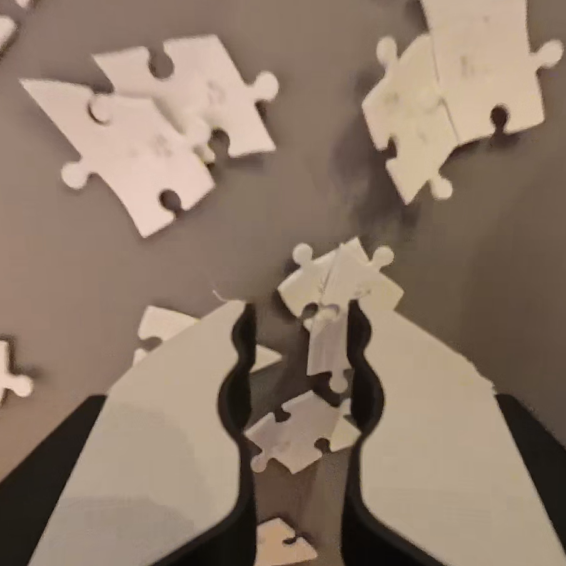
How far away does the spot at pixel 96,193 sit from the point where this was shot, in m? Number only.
0.129
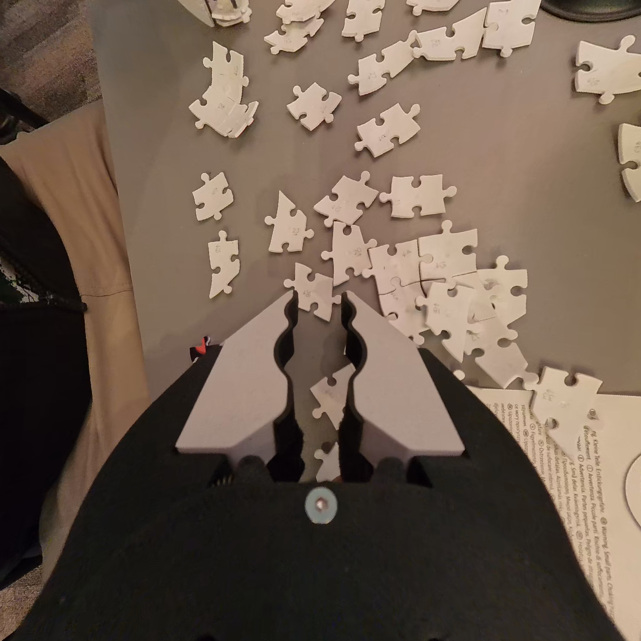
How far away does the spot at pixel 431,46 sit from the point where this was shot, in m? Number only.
0.162
